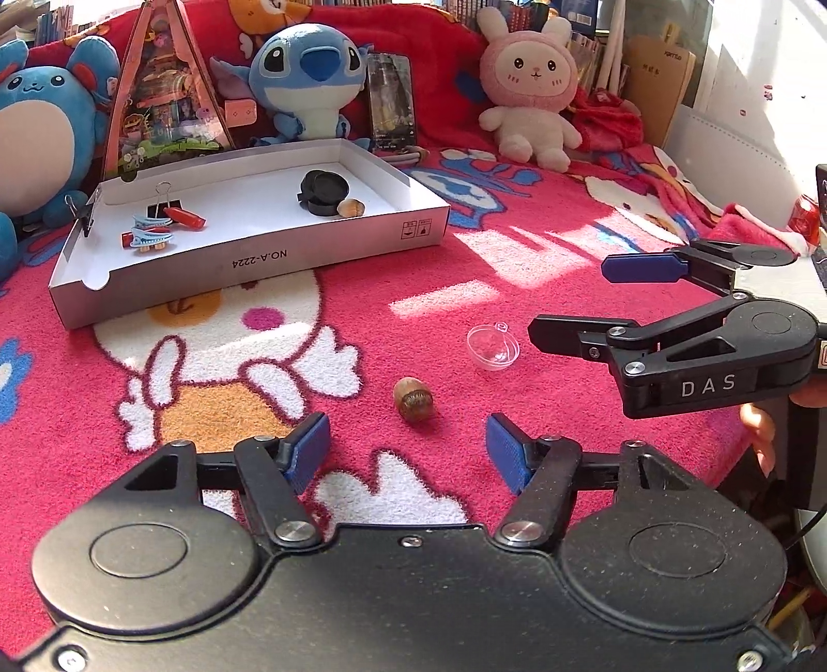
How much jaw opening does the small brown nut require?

Approx. 1.8 centimetres.

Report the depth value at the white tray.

Approx. 23.4 centimetres.

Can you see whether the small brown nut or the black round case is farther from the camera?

The black round case.

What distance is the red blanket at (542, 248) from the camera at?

Approx. 33.1 centimetres.

